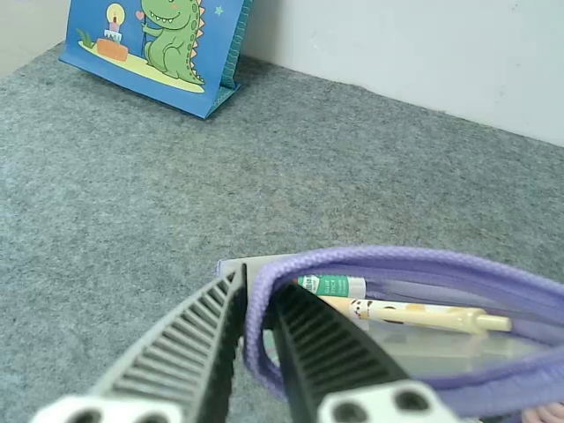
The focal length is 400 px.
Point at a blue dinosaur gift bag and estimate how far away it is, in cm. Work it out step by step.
Location: (171, 50)
Endpoints: (67, 33), (236, 60)
Apparent span = √((236 − 67)² + (60 − 33)²) = 171 px
Actual span ≈ 19.5 cm
Distance from the camera = focal length × actual span / apparent span = 400 × 19.5 / 171 = 45.6 cm
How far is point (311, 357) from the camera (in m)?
0.096
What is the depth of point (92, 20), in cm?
43.8
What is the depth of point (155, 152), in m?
0.403
